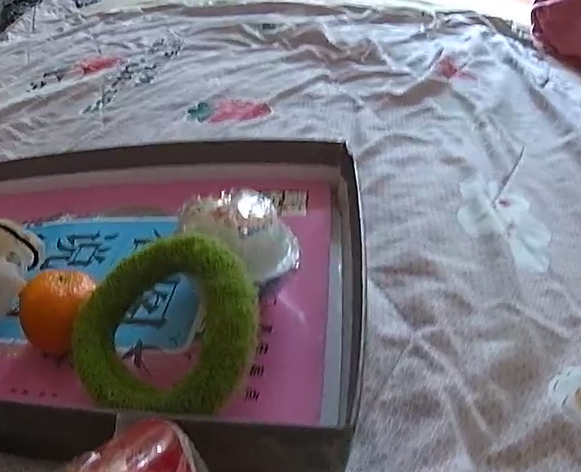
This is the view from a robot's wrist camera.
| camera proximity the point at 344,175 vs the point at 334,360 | The point at 334,360 |
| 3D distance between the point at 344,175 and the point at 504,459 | 19 cm |
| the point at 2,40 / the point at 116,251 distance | 78 cm |
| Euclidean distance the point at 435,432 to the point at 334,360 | 5 cm |
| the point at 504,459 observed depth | 18 cm |
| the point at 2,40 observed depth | 81 cm |
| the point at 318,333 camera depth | 22 cm |
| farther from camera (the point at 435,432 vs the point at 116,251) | The point at 116,251 |
